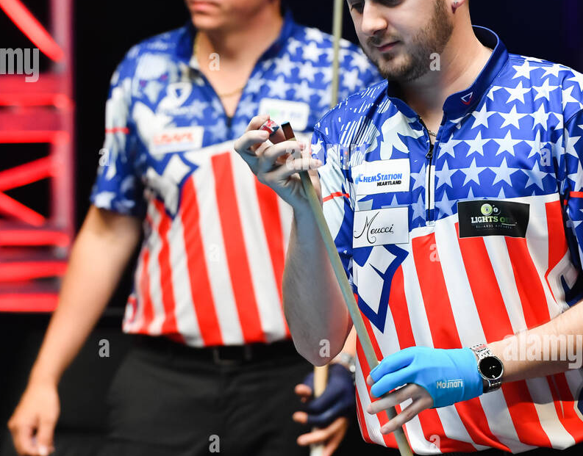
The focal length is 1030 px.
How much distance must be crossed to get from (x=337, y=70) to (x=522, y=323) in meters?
1.07

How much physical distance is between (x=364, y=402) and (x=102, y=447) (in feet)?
4.03

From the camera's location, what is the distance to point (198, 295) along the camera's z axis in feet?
8.92

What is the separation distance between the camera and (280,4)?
9.51ft

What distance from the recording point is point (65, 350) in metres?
2.80

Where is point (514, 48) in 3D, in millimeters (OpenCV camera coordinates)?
(659, -530, 3022)

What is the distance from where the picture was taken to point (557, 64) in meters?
1.76

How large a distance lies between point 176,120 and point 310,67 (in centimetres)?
38

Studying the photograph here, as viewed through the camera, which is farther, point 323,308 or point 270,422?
point 270,422

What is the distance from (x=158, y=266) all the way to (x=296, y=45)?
0.70 m

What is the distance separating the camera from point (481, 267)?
1.79 meters

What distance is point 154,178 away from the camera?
2.72 metres

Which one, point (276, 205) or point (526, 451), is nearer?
point (526, 451)

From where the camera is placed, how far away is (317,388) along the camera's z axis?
2.61m

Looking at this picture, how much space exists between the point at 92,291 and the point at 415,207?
4.09 ft

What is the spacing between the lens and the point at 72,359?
115 inches

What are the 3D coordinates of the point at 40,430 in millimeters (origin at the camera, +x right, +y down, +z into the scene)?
(-662, 534, 2770)

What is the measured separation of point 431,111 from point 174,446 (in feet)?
4.29

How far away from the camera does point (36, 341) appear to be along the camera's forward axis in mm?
3219

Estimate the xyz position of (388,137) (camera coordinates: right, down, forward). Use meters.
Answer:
(0.18, -0.16, 1.86)

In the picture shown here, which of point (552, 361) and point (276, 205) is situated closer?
point (552, 361)
